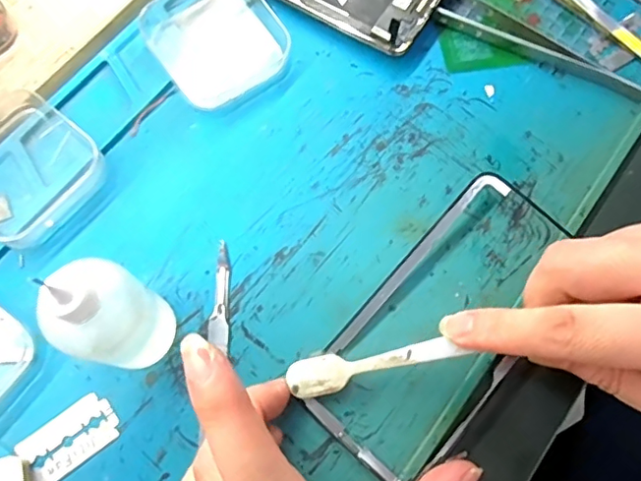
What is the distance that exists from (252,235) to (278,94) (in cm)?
7.8

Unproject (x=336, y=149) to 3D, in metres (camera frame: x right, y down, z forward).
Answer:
(0.008, -0.046, 0.278)

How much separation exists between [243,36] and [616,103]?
199 millimetres

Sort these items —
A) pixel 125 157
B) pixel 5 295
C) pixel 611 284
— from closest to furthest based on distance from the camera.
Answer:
pixel 611 284 < pixel 5 295 < pixel 125 157

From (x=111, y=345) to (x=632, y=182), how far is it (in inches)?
9.99

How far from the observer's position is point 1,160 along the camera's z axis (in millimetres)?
266

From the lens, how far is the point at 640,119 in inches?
11.30

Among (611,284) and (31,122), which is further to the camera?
(31,122)

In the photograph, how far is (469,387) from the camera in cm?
24.1

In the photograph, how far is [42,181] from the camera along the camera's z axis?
0.863 feet

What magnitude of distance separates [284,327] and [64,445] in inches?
4.13

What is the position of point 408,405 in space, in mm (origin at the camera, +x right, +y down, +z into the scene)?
(39, 73, 240)

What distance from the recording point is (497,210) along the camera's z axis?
0.269 meters

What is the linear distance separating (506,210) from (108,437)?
20.9 cm

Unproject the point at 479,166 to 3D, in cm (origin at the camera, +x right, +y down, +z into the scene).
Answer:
(8.0, -3.7, 27.6)

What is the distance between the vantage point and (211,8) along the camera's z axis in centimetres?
29.8

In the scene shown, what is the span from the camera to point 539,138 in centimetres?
28.3

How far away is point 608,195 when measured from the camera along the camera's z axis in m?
0.275

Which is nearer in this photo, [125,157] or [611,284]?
[611,284]

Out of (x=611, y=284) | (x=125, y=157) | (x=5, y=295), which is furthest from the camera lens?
(x=125, y=157)

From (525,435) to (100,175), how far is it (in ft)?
0.753

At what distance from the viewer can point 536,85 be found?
0.293 meters

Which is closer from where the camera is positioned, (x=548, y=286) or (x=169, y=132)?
(x=548, y=286)
